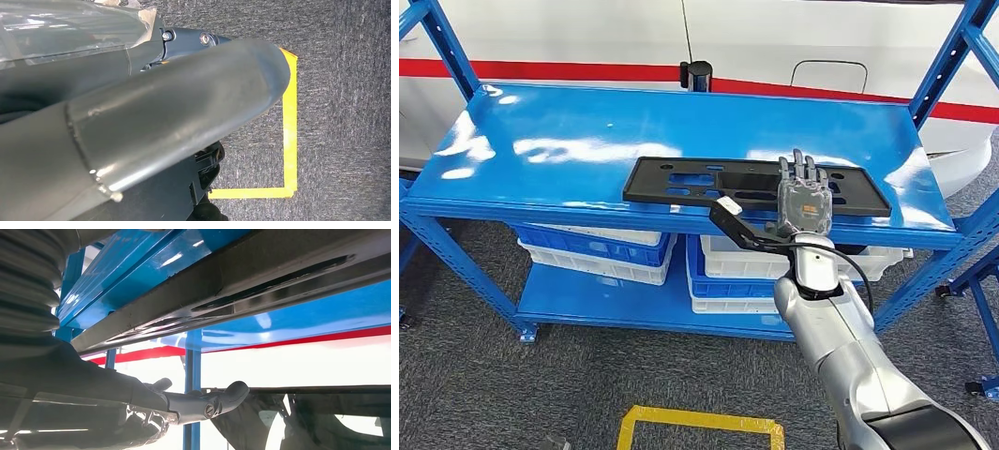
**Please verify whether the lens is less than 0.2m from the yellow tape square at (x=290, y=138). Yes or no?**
no

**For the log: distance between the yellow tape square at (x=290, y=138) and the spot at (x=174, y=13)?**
0.434m

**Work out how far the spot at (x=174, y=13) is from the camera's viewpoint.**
0.474m

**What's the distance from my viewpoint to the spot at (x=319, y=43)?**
0.455m

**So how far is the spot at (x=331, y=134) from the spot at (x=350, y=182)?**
0.156m

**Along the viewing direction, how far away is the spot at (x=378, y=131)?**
0.496m

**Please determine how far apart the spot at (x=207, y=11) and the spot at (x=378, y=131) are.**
0.521m

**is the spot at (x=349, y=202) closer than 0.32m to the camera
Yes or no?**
no

